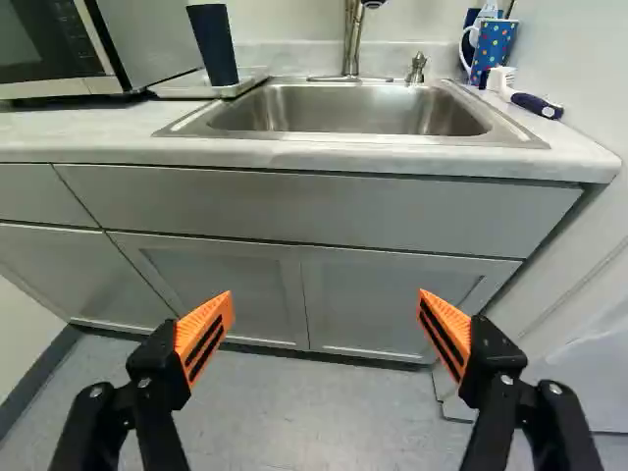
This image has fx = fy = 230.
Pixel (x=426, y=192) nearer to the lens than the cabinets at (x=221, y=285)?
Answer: yes
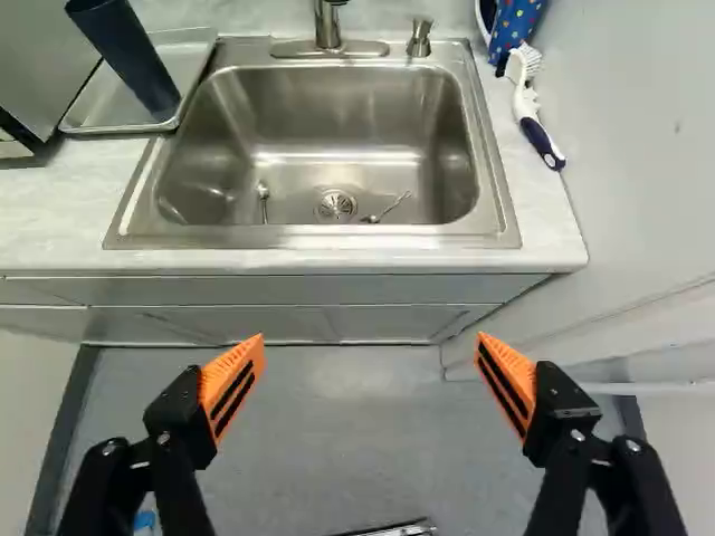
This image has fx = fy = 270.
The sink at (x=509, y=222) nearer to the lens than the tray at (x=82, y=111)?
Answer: yes
